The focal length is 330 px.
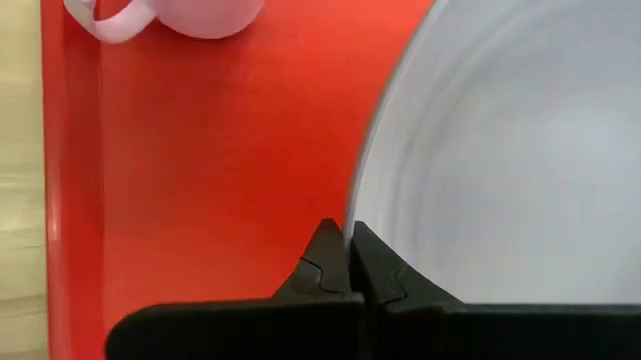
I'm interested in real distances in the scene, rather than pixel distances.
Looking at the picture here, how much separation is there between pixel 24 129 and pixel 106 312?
118 millimetres

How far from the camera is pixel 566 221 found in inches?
6.25

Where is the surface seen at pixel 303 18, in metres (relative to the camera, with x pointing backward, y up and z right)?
(-0.250, 0.127, -0.014)

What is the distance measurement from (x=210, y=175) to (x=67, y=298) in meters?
0.107

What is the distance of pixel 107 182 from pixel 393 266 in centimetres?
19.8

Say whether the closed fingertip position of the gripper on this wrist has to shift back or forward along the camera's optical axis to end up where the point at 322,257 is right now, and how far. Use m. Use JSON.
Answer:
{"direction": "back", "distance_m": 0.031}

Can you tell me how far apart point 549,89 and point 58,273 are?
0.264 meters

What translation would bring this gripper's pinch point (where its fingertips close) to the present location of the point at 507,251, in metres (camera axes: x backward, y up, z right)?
(-0.051, -0.015, 0.082)

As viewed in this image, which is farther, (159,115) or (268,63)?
(268,63)

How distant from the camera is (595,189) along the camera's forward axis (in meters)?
0.156

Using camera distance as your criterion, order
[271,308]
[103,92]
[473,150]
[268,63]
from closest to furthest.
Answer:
1. [271,308]
2. [473,150]
3. [103,92]
4. [268,63]

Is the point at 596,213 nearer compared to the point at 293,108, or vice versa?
the point at 596,213

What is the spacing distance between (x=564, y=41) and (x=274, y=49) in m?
0.180

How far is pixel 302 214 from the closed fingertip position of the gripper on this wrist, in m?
0.144

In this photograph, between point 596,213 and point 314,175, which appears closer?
point 596,213

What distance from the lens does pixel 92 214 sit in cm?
19.5

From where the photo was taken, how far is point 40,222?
187 millimetres

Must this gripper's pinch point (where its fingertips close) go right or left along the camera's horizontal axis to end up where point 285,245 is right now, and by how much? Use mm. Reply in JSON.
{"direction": "left", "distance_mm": 38}

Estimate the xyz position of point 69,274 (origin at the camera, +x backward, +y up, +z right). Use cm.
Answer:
(-18.4, -5.3, -14.5)

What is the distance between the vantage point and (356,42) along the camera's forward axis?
268mm

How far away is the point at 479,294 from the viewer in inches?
6.44

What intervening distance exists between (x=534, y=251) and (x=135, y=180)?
23.4 centimetres

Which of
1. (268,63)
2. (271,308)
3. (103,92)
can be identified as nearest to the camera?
(271,308)

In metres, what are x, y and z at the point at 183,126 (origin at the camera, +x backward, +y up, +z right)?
(-0.218, 0.038, -0.093)

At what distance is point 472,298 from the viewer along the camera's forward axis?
0.163m

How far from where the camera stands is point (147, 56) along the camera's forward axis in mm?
209

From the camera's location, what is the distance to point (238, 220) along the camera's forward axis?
0.764 ft
